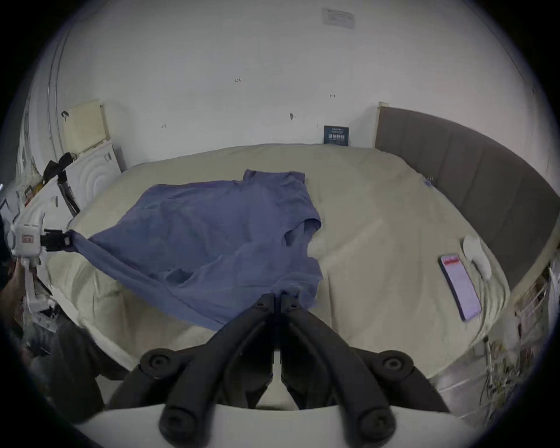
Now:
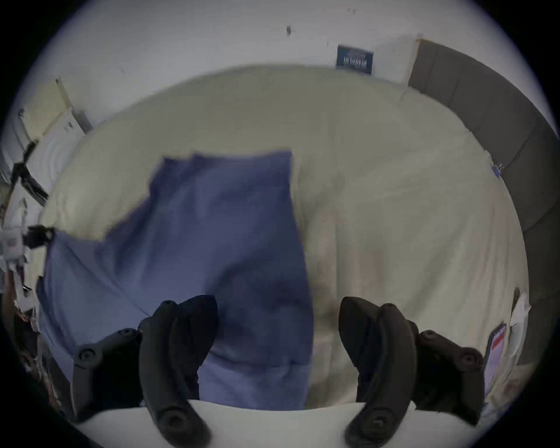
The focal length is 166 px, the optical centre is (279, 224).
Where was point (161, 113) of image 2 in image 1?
[221, 173]
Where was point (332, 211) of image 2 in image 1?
[320, 208]
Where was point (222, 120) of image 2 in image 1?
hidden
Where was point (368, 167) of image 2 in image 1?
[333, 196]
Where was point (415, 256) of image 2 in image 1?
[355, 218]
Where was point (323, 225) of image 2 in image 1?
[317, 211]
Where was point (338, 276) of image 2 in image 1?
[324, 222]
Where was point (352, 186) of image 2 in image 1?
[327, 201]
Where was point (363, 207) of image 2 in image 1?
[331, 206]
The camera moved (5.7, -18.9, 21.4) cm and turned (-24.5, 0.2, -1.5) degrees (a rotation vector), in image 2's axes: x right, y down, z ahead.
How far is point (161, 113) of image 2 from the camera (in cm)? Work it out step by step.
Match in image 1: (221, 173)
Lens distortion: too large to triangulate
Depth by eye: about 27.4 cm
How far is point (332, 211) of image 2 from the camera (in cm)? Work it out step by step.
Match in image 1: (320, 208)
Lens distortion: small
Corrected for the turn = (320, 208) rotated by (24.5, -0.2, 1.5) degrees = (327, 130)
Disparity in y = 130 - 211 = -81 px
Pixels from centre = 130 - 224 = -94 px
Depth = (focal length * move down - pixels from centre * move ahead) / disparity = (166 * (-18.9) - (-94) * 21.4) / (-81) = (-3137.4 - (-2011.6)) / (-81) = -1125.8 / (-81) = 13.9 cm
